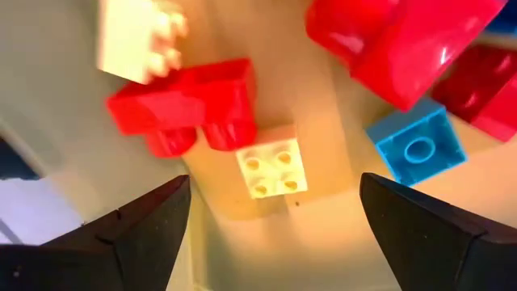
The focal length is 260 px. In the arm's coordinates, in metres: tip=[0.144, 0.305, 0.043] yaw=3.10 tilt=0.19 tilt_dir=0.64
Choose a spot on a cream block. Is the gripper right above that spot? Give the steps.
Cream block: at (271, 168)
Spot straight below the gripper: (286, 155)
Gap right in the image ≈ -0.007 m
Gap up in the image ≈ -0.008 m
Image right, in the arm's axes = (cos(yaw), sin(yaw)) = (cos(3.10), sin(3.10)) = (-0.999, 0.042)
Image up, in the arm's axes = (-sin(yaw), cos(yaw)) = (-0.042, -0.999)
Move = gap right * image right + gap up * image up = -0.007 * (-0.999, 0.042) + (-0.008) * (-0.042, -0.999) = (0.007, 0.008) m
Target = tip + move = (0.144, 0.305) + (0.007, 0.008) = (0.151, 0.313) m
Distance to move = sqrt(0.007^2 + 0.008^2) = 0.011 m
Lined up (within 0.02 m)? 0.011 < 0.02, so yes
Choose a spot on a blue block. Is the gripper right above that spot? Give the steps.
Blue block: at (417, 145)
Spot straight below the gripper: (286, 155)
Gap right in the image ≈ 0.062 m
Gap up in the image ≈ 0.009 m
Image right, in the arm's axes = (cos(yaw), sin(yaw)) = (cos(3.10), sin(3.10)) = (-0.999, 0.042)
Image up, in the arm's axes = (-sin(yaw), cos(yaw)) = (-0.042, -0.999)
Move = gap right * image right + gap up * image up = 0.062 * (-0.999, 0.042) + 0.009 * (-0.042, -0.999) = (-0.062, -0.006) m
Target = tip + move = (0.144, 0.305) + (-0.062, -0.006) = (0.082, 0.299) m
Distance to move = sqrt((-0.062)^2 + (-0.006)^2) = 0.062 m
Lined up (within 0.02 m)? 0.062 >= 0.02, so no
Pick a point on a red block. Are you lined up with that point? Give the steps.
Red block: at (187, 105)
Spot straight below the gripper: (286, 155)
Gap right in the image ≈ -0.043 m
Gap up in the image ≈ 0.029 m
Image right, in the arm's axes = (cos(yaw), sin(yaw)) = (cos(3.10), sin(3.10)) = (-0.999, 0.042)
Image up, in the arm's axes = (-sin(yaw), cos(yaw)) = (-0.042, -0.999)
Move = gap right * image right + gap up * image up = -0.043 * (-0.999, 0.042) + 0.029 * (-0.042, -0.999) = (0.042, -0.031) m
Target = tip + move = (0.144, 0.305) + (0.042, -0.031) = (0.186, 0.274) m
Distance to move = sqrt(0.042^2 + (-0.031)^2) = 0.052 m
Lined up (within 0.02 m)? 0.052 >= 0.02, so no
